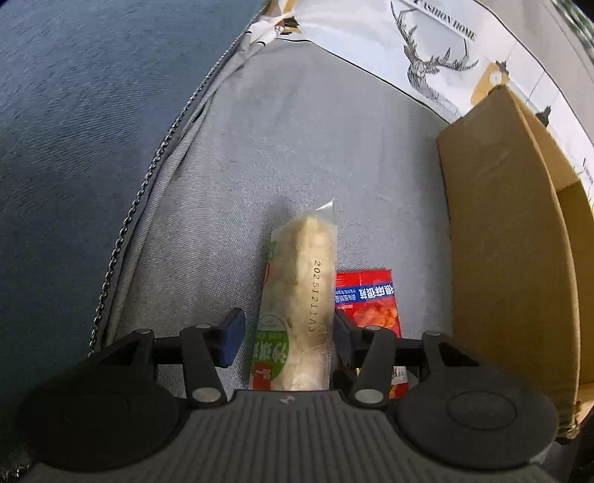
> What's the camera depth reading for point (x=352, y=140) (inches)? A rough figure will do. Just the number.
10
> Is point (x=342, y=172) further away from the camera than point (x=420, y=119)?
No.
> What is the Euclidean distance between point (x=182, y=151) and point (x=420, y=119) (inches)? A rough figure will do. Just the number.
12
> Is point (x=78, y=397) less than 4 inches from the camera?
Yes.
> how far away is point (x=182, y=151) from the camera in this shot
I need it in inches. A rough figure will do. Just the number.
7
> Please report the distance between the lens and point (x=474, y=252). I need it in inches. A rough figure will do. Just the number.
9
